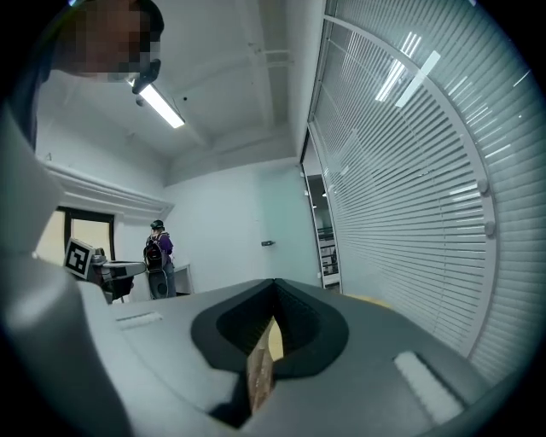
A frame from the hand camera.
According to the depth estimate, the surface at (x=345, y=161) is 0.79 metres from the camera.
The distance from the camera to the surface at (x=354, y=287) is 0.85 metres.
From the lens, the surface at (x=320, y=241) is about 2.19 metres away.
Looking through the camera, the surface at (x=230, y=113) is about 1.93 metres away.
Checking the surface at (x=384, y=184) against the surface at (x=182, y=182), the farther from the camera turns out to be the surface at (x=182, y=182).
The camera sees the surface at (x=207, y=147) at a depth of 2.33 metres.
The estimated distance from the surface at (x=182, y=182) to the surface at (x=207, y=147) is 0.91 metres.
